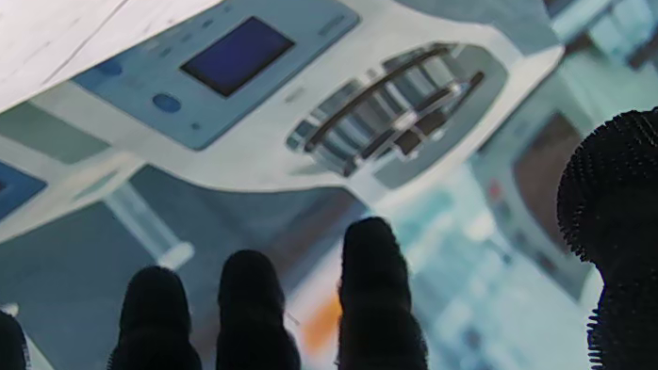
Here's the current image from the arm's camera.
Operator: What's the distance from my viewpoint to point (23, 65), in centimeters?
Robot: Estimated at 26.2cm.
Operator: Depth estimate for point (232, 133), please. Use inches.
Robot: It's 22.3in away.
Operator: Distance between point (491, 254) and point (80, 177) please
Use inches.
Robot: Roughly 19.0in.
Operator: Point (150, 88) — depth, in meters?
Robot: Looks like 0.548m.
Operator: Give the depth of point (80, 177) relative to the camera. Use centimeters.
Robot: Estimated at 47.9cm.
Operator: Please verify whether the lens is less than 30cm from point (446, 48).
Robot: no
